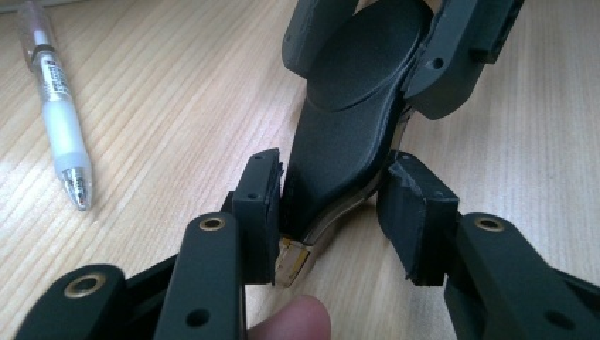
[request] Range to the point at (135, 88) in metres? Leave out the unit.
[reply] 0.144
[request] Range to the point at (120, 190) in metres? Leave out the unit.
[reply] 0.117
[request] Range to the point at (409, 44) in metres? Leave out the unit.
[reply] 0.086
